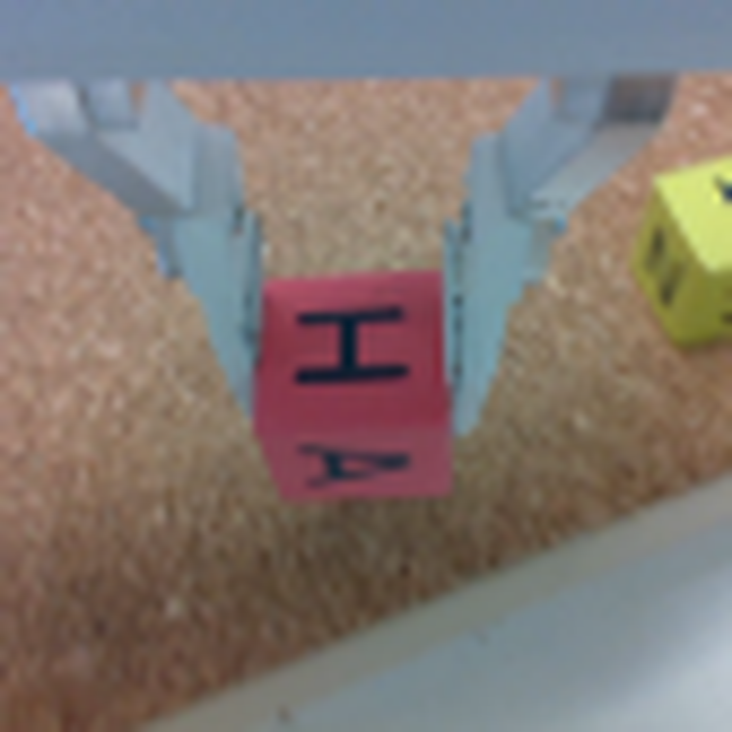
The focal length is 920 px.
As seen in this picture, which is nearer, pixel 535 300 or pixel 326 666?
pixel 326 666

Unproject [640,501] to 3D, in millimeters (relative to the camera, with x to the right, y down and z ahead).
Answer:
(67, 34, 234)

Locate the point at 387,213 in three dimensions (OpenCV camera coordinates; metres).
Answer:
(0.004, -0.048, 0.286)

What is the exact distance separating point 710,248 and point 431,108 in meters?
0.118

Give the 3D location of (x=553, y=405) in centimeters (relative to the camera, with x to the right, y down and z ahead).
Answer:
(4.8, 1.0, 24.9)

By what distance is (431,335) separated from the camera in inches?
7.27

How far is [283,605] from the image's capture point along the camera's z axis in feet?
0.727

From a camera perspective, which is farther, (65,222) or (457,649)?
(457,649)

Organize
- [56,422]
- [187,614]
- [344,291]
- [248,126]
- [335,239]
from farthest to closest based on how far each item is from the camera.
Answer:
[248,126] → [335,239] → [56,422] → [187,614] → [344,291]

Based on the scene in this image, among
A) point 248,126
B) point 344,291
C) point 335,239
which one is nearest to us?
point 344,291

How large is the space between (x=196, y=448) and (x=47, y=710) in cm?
7.1

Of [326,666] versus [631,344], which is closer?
[326,666]

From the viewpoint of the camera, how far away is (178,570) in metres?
0.227

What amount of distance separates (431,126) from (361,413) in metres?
0.156

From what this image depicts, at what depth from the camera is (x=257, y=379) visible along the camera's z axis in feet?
0.603

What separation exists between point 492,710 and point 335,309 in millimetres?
185

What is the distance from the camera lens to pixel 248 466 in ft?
0.791

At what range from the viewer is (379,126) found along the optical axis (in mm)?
307

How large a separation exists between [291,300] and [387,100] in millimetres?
148

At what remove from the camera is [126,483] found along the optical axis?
9.42 inches

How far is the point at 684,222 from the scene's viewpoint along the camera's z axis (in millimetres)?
236

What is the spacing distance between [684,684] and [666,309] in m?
0.140

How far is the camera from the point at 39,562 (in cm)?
22.9
